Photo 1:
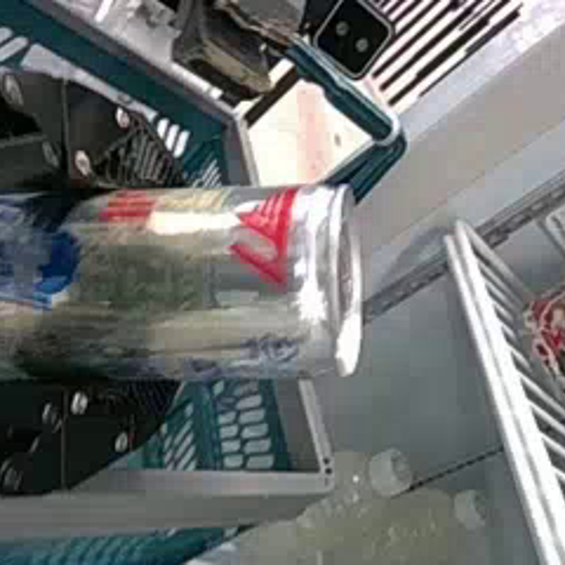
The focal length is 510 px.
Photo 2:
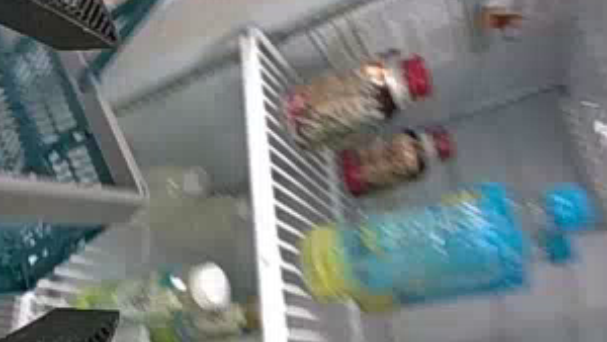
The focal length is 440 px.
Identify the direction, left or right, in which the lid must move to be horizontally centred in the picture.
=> Right.
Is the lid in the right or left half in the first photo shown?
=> Right.
